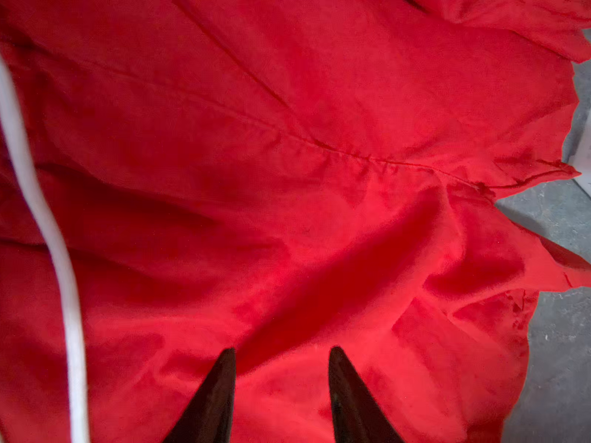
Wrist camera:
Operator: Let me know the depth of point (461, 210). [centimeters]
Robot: Somewhere near 22.9 centimeters.
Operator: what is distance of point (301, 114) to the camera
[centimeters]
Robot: It's roughly 15.7 centimeters from the lens.
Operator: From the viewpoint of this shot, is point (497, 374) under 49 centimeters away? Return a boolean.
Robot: true
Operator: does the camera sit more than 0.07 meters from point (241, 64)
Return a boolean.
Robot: true
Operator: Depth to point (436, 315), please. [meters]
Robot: 0.243 meters from the camera.
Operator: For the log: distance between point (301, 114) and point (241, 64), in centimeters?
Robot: About 4.4 centimeters apart.
